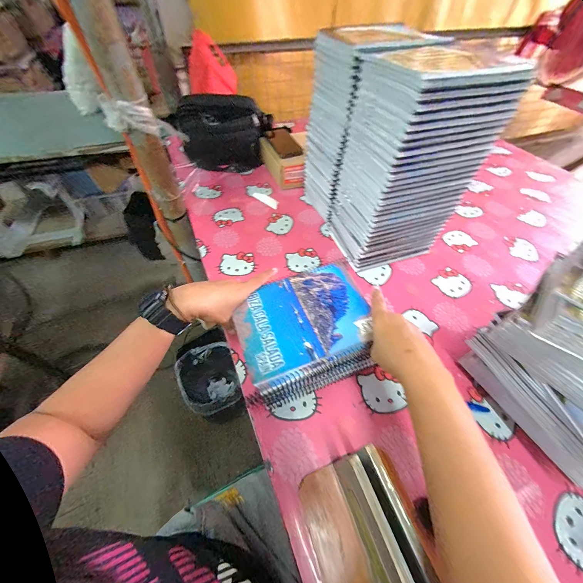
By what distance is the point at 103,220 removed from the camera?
1.669 meters

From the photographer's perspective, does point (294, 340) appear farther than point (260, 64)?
No

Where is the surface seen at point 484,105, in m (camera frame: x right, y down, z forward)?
(0.280, -0.268, 0.365)

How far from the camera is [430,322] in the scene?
50.1 centimetres

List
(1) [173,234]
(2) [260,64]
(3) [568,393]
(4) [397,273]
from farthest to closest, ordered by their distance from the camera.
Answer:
(2) [260,64]
(1) [173,234]
(4) [397,273]
(3) [568,393]

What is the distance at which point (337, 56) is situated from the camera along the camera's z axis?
0.450 metres

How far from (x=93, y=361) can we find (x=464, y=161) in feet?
2.068

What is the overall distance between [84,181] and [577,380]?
6.656 ft

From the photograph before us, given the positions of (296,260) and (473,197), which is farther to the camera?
(473,197)

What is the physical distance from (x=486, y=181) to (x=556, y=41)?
40.71 inches

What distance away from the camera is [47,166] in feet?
4.184

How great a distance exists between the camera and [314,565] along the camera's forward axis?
0.986ft

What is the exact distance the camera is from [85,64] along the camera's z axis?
1.127m

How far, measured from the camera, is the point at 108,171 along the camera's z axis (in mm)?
1377

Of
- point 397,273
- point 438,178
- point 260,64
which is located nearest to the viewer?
point 438,178

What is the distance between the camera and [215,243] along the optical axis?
0.627 meters

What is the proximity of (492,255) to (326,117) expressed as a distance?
19.94 inches

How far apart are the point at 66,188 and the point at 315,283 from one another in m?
1.846

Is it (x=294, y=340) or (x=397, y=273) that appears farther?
(x=397, y=273)

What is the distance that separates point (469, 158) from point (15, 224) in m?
2.377

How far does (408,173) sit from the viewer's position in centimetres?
41.4

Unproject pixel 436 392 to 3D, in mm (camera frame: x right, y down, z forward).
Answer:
(135, 95, 236)

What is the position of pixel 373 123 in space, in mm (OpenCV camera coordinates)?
(135, -277, 415)
